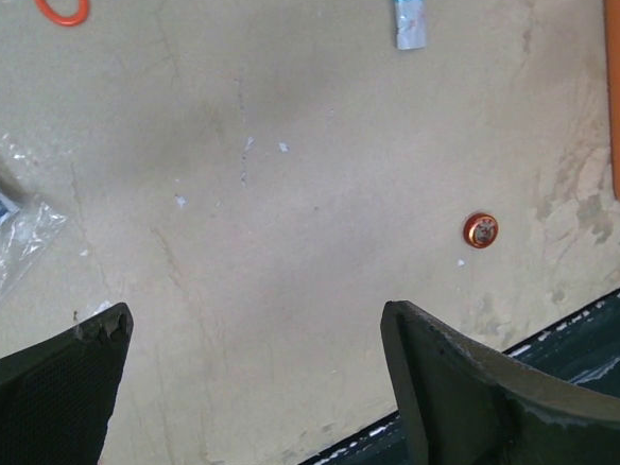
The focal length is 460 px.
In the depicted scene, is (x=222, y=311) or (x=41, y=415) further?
(x=222, y=311)

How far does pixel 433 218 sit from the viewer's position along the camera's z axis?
332mm

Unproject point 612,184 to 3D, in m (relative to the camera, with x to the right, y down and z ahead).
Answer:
(0.244, -0.039, 0.378)

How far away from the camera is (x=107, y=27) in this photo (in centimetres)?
23.7

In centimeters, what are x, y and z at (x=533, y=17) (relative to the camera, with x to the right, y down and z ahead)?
(15.2, -14.7, 31.6)

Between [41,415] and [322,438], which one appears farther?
[322,438]

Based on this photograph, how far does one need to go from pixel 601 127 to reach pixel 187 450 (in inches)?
15.47

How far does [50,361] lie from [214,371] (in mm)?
227

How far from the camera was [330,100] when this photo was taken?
287 millimetres

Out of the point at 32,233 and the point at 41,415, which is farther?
the point at 32,233

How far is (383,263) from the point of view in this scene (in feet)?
1.081

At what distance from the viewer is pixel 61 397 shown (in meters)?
0.097

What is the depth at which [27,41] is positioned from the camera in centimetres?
22.7

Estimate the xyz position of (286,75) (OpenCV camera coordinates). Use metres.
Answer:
(-0.015, -0.094, 0.274)

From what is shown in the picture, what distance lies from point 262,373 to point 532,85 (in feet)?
0.918

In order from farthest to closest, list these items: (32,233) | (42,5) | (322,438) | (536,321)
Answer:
(536,321), (322,438), (32,233), (42,5)

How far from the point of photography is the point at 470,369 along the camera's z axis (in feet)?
0.303

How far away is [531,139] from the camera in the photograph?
13.47 inches

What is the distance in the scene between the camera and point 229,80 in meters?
0.264

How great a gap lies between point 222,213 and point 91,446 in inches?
7.17

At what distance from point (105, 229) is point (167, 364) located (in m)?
0.099

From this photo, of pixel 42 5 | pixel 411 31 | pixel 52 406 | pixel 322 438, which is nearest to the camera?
pixel 52 406

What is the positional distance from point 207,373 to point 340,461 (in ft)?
0.453
